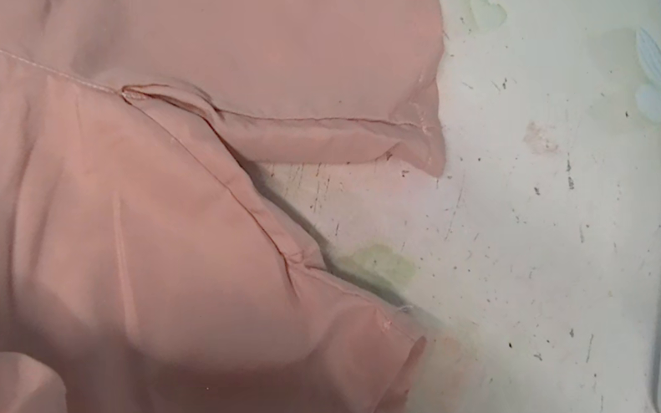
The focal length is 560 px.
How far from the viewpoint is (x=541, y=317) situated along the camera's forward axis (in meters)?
0.367

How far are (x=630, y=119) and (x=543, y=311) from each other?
0.187 metres

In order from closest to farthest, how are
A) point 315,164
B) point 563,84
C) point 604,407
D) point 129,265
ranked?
1. point 129,265
2. point 315,164
3. point 604,407
4. point 563,84

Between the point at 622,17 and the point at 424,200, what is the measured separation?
0.914 feet

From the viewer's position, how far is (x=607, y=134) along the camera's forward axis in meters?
0.447

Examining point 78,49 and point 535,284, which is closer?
point 78,49

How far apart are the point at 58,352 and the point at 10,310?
0.027m

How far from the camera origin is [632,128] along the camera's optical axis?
0.459m

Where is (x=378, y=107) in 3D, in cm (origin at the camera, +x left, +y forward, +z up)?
(-3.0, 35.5, 5.7)

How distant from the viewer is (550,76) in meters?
0.443

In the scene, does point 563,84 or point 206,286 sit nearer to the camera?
point 206,286

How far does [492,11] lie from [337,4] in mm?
140

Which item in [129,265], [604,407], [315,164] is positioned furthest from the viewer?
[604,407]

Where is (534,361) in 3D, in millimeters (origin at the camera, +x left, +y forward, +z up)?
(-124, 354, -89)

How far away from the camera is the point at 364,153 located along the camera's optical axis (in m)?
0.344

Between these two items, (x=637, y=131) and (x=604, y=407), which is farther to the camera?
(x=637, y=131)

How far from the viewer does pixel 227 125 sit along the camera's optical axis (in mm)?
301

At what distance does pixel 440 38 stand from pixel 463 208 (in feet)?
0.370

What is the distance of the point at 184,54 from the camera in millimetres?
316

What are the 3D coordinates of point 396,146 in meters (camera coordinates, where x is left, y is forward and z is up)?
(-0.040, 0.350, 0.034)

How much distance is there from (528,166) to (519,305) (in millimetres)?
95

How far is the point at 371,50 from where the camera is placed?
37.0 cm

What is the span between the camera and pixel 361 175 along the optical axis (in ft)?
1.139
